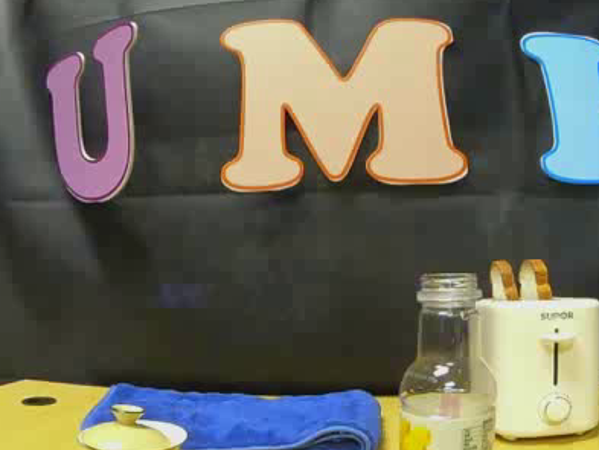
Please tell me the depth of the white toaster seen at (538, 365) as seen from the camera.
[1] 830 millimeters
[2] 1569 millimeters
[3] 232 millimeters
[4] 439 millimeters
4
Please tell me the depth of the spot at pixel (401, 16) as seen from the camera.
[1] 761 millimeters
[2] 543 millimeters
1
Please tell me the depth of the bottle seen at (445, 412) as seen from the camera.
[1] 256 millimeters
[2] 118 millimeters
1
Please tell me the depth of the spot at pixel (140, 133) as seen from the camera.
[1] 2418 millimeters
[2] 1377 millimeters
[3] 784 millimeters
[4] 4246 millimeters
3
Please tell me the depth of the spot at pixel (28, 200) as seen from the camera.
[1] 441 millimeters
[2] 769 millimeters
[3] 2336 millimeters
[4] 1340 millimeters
2
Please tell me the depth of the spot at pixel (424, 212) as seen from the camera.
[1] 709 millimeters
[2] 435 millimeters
1
